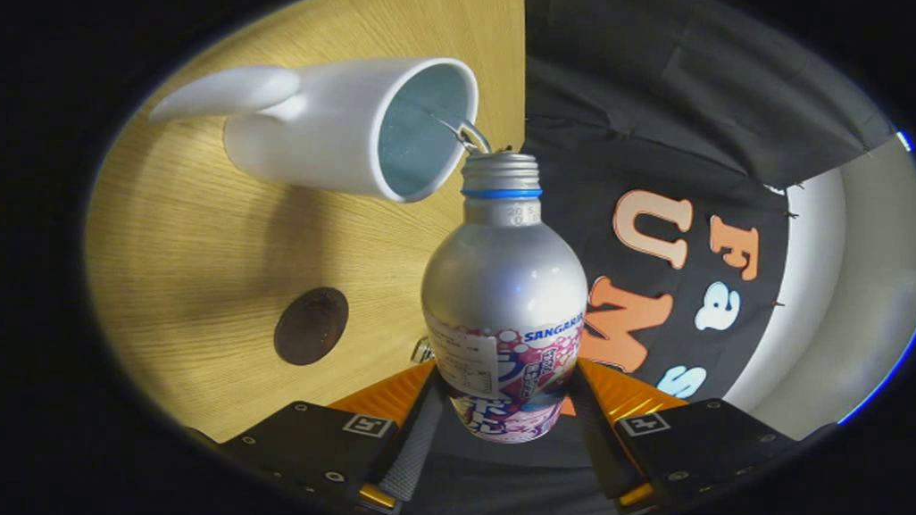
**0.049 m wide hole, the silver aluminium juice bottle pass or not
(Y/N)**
N

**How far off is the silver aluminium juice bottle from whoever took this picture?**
0.092 m

